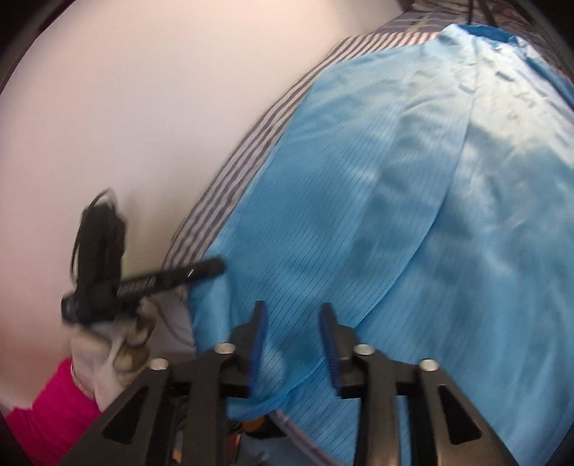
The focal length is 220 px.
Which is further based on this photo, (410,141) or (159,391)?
(410,141)

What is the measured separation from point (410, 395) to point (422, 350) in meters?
0.051

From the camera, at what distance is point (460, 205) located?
11.5 centimetres

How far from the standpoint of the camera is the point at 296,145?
0.783 ft

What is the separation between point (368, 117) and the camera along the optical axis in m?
0.196

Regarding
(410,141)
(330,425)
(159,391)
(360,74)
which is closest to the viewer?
(159,391)

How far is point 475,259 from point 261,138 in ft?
1.054

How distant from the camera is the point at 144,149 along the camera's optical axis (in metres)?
0.276

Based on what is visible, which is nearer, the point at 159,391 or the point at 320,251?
the point at 159,391

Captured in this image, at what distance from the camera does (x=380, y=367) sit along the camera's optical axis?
67 millimetres

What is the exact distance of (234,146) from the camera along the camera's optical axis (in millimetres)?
357

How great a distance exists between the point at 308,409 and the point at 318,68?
0.527m

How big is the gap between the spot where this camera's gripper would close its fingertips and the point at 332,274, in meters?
0.044

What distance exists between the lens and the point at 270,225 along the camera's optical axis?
0.679 feet

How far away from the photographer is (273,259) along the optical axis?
0.617ft

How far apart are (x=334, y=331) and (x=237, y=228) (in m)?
0.168

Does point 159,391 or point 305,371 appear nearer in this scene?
point 159,391

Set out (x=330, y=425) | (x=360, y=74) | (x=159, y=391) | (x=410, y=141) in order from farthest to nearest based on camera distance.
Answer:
(x=360, y=74) → (x=410, y=141) → (x=330, y=425) → (x=159, y=391)

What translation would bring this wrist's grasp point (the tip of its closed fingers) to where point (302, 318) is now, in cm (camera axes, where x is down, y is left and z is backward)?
(1.5, -1.1, -2.5)

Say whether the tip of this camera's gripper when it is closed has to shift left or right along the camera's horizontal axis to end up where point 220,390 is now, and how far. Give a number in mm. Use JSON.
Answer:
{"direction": "left", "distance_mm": 23}

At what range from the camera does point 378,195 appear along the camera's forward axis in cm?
15.7

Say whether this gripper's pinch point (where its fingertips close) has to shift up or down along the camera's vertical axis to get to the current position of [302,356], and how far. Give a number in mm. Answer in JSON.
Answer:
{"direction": "down", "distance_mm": 40}

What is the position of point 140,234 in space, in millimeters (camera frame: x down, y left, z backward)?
(-21, 248, -319)

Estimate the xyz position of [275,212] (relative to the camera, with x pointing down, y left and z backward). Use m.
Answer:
(-0.032, 0.010, -0.211)

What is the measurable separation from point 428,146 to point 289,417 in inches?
9.42

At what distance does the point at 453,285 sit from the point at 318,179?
146 millimetres

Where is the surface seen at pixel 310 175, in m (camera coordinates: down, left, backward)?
(-0.069, -0.024, -0.206)
